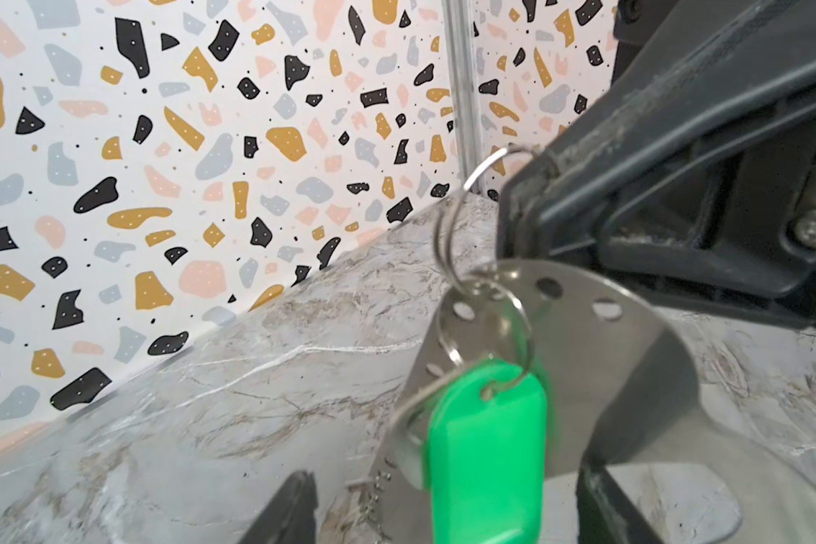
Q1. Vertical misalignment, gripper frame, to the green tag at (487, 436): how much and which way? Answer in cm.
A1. Up: 2.6 centimeters

